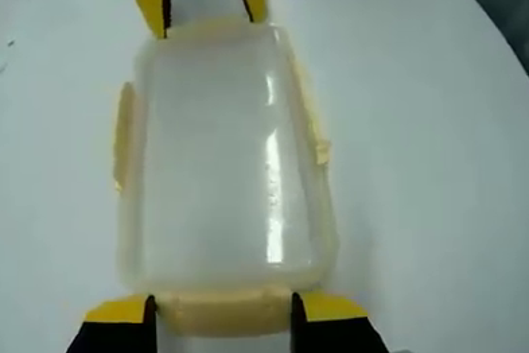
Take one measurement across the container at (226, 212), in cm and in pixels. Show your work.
Physical size ≈ 12.5 cm
Edge pixels: (114, 169), (326, 160)
Apparent size = √((326 - 114)² + (169 - 160)²) = 212 px
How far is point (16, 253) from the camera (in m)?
0.163
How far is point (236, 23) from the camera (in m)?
0.205
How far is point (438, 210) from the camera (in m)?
0.126
